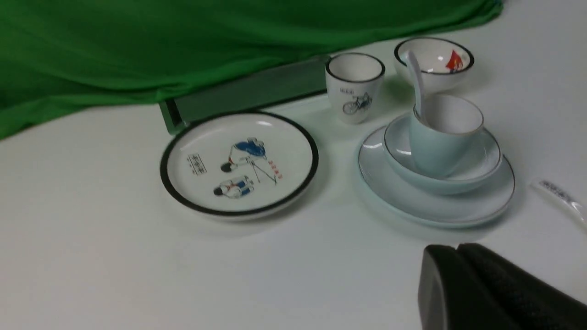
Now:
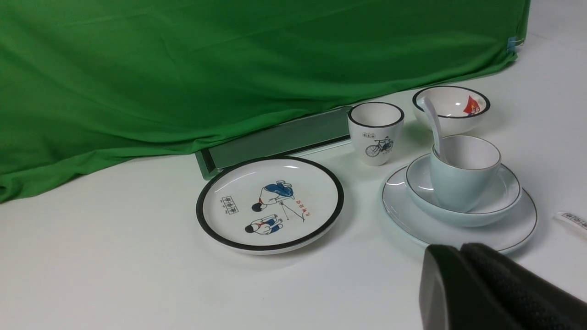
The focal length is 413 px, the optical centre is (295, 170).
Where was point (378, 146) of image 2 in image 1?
[356, 104]
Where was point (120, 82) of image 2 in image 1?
[71, 21]
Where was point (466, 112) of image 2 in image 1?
[448, 68]
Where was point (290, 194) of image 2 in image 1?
[262, 154]
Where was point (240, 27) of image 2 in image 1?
out of view
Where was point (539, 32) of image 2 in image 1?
out of view
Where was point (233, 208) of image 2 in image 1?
[200, 168]
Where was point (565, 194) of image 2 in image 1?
[542, 159]
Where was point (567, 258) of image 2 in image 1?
[541, 228]
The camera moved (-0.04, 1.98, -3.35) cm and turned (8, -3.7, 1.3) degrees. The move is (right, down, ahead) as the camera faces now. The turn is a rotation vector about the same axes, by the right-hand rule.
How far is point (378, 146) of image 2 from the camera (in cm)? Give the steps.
Same point in image 1: (356, 104)
Lens distortion: small
With the camera's turn undone = (356, 104) rotated by (-8, 3.7, -1.3) degrees = (382, 160)
Disparity in y = 160 − 146 = 14 px
Pixels from centre = 160 − 170 = -10 px
Depth = (focal length × move down − pixels from centre × move ahead) / disparity = (413 × 1.98 − (-10) × (-3.35)) / 14 = (817.74 − 33.5) / 14 = 784.24 / 14 = 56.0 cm
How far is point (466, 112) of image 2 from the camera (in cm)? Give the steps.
Same point in image 1: (448, 68)
Lens distortion: small
With the camera's turn undone = (448, 68) rotated by (-8, 3.7, -1.3) degrees = (473, 122)
Disparity in y = 122 − 112 = 10 px
Pixels from centre = 122 − 170 = -48 px
Depth = (focal length × move down − pixels from centre × move ahead) / disparity = (413 × 1.98 − (-48) × (-3.35)) / 10 = (817.74 − 160.8) / 10 = 656.94 / 10 = 65.7 cm
